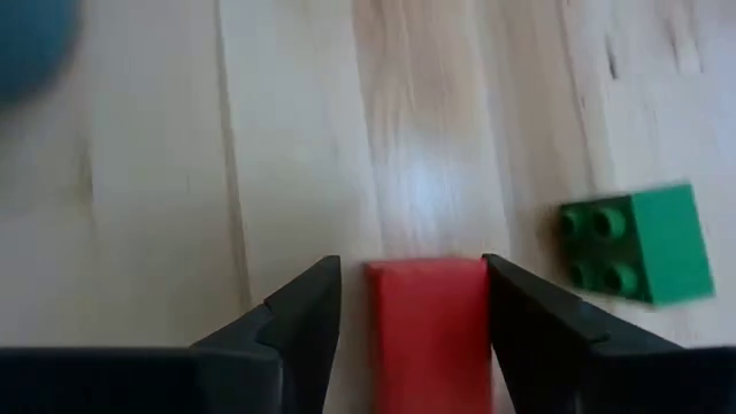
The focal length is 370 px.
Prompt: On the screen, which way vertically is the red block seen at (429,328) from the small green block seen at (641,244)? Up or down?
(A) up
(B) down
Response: (B)

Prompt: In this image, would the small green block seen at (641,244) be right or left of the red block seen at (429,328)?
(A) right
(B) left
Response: (A)

